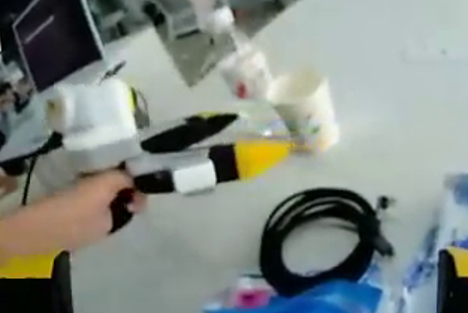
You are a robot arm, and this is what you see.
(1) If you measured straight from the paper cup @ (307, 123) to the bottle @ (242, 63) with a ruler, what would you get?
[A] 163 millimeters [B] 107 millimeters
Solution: B
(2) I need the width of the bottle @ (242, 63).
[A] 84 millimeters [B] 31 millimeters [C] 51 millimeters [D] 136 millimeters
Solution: C
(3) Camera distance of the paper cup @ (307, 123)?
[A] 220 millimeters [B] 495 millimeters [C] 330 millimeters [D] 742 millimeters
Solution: C
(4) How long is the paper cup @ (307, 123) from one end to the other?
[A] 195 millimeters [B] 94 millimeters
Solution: B
